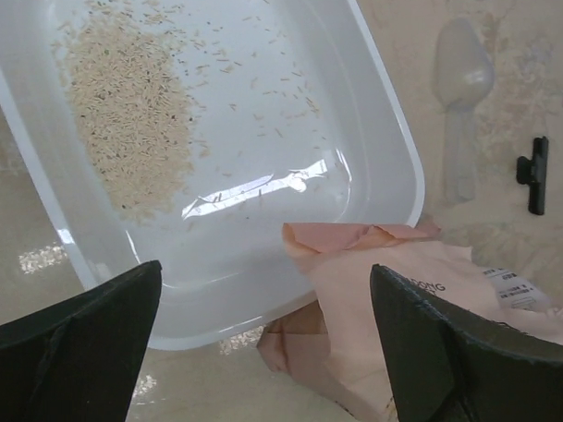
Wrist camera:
Prompt: Taking 15 centimeters as the threshold, is the tray near x=354, y=106 beyond it from the camera? Write 1 for yes and 0 for no.
Response: 1

Prompt: the depth at the point at x=122, y=147? In centimeters, please.
Response: 31.5 centimeters.

Prompt: Which object has the greater depth, the point at x=214, y=33 or the point at x=446, y=64?
Response: The point at x=446, y=64.

Prompt: So how far is the tray near x=354, y=106 from the point at x=214, y=33? In centimeters, please.
Response: 15.4 centimeters.

Prompt: What is the depth value of the point at x=3, y=203? In centimeters, please.
Response: 28.9 centimeters.

Prompt: Distance of the point at x=3, y=25 from the lens? In centimeters, please.
Response: 25.8 centimeters.

Prompt: What's the distance to the point at x=112, y=13 from the camera position? In centimeters, please.
Response: 32.6 centimeters.

